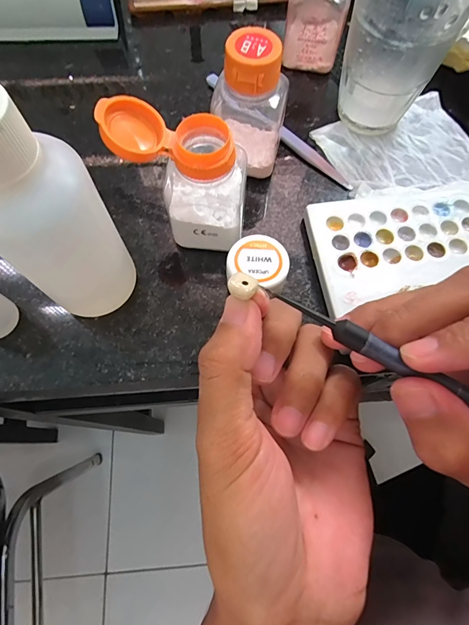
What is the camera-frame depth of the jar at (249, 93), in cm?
20.5
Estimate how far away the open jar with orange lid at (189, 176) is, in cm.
18.0
